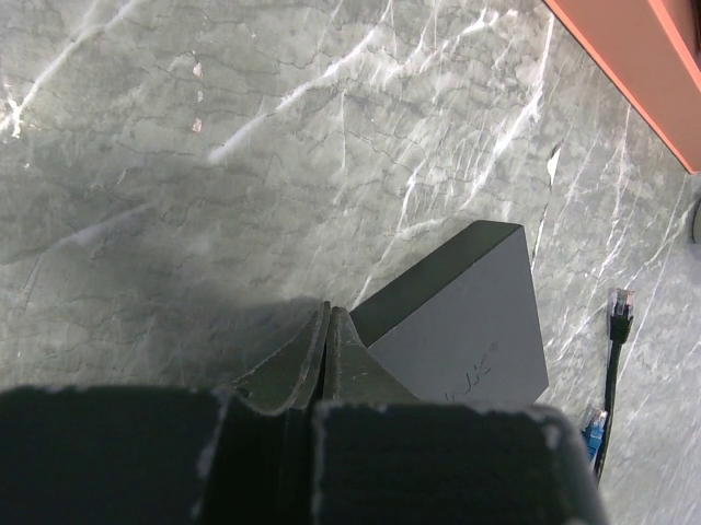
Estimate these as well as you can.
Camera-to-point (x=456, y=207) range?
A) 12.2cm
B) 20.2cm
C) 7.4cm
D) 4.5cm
B)
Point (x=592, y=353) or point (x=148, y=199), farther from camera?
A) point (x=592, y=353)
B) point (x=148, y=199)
A)
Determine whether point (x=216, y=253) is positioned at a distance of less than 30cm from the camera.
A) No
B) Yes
B)
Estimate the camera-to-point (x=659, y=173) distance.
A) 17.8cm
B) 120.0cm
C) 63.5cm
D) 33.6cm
D)
